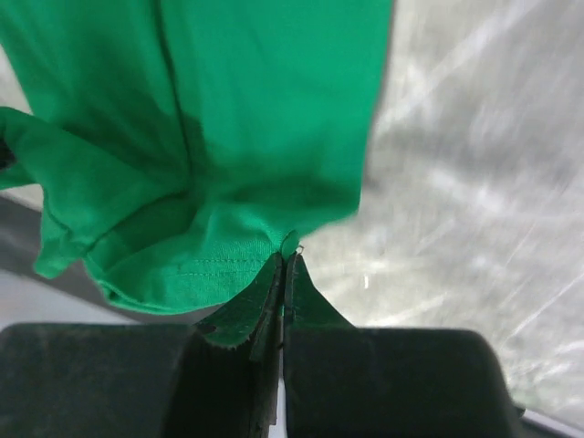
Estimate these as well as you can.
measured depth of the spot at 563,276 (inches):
8.7
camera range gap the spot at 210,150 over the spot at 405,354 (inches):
7.1
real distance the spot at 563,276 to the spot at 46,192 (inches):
11.9
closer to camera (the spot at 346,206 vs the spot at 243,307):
spot at 243,307
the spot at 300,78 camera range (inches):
7.1
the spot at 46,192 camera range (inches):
7.2
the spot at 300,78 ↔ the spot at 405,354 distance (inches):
6.7
